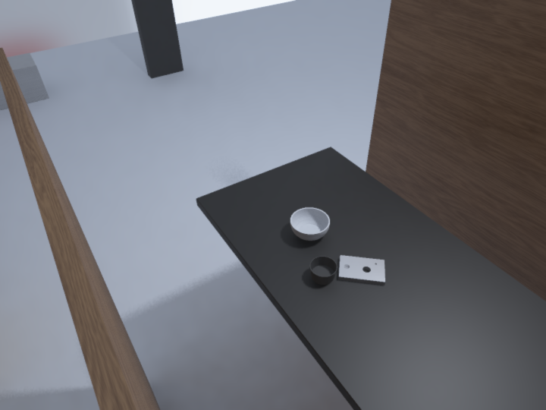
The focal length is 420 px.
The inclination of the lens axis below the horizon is 40 deg.
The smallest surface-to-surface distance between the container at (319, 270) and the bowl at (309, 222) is 0.066 meters.
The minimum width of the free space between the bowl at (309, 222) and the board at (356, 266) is 0.068 meters.
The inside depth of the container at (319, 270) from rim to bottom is 0.028 meters.
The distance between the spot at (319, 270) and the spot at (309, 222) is 0.171 meters.
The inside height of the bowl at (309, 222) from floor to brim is 0.040 meters.
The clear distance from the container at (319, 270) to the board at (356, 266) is 0.008 meters.
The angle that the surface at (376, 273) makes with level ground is 0 deg.
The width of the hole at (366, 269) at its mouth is 0.020 meters.
